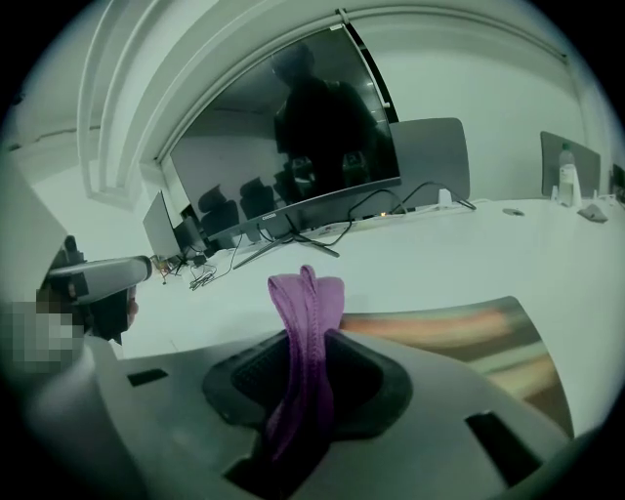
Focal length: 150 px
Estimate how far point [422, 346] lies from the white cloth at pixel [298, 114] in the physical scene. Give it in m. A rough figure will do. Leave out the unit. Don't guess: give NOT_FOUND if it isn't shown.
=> NOT_FOUND
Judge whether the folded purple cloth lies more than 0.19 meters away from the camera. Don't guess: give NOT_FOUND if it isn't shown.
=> No.
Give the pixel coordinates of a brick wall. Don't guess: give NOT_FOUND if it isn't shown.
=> NOT_FOUND
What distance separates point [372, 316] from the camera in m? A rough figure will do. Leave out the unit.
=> 0.14
